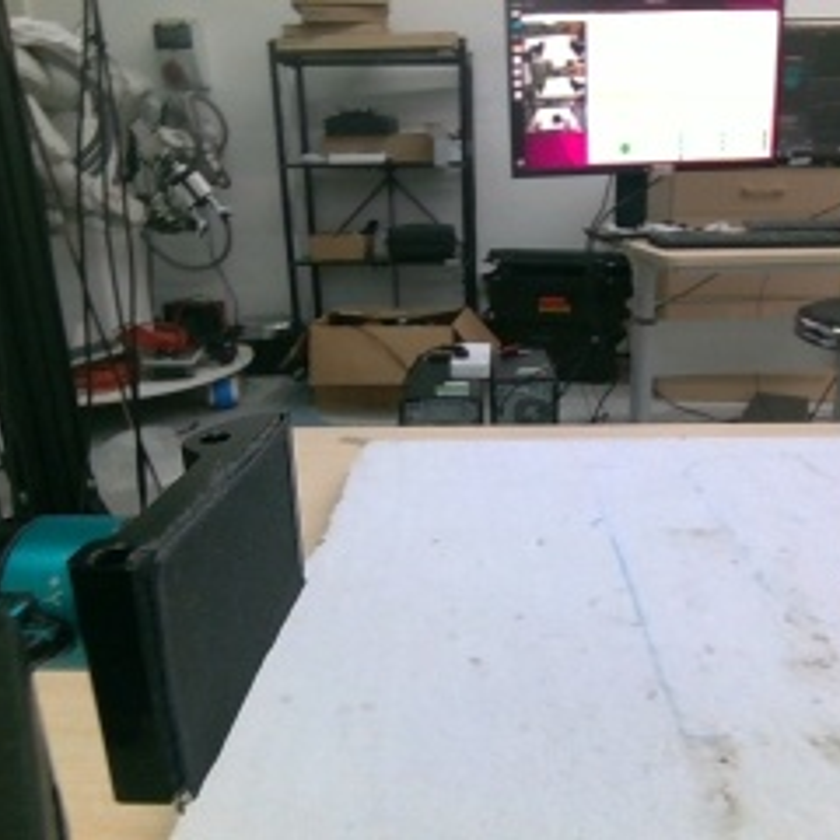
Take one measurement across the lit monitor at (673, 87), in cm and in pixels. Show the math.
Actual size ≈ 62.8 cm
Edges: (509, 87), (778, 87)
Apparent size = 778 - 509 = 269 px
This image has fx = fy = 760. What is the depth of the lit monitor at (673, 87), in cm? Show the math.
Distance from the camera = focal length * actual size / apparent size = 760 * 62.8 / 269 = 177.4 cm
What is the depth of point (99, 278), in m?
2.625
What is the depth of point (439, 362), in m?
1.810
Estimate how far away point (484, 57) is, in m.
3.048
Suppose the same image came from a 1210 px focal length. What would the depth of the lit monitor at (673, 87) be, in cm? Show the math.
Distance from the camera = focal length * actual size / apparent size = 1210 * 62.8 / 269 = 282.5 cm
